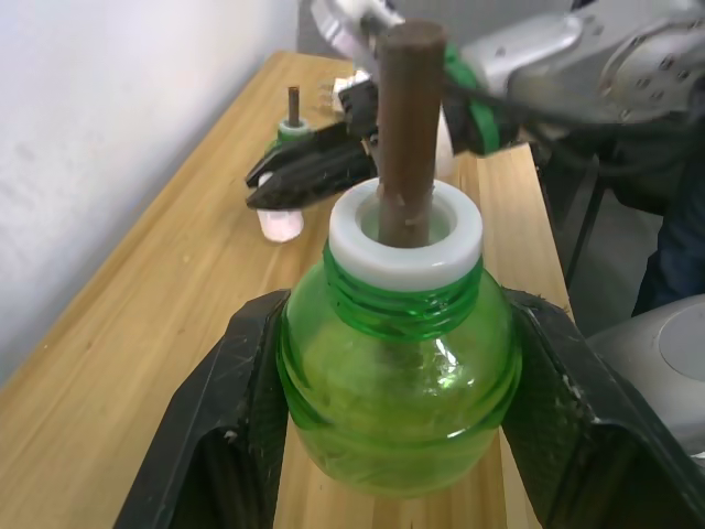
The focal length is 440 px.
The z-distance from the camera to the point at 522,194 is 340 millimeters.
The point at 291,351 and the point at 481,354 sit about 31 millimeters from each other.
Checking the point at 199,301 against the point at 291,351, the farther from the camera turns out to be the point at 199,301.
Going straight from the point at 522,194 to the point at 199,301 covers 253 millimeters.
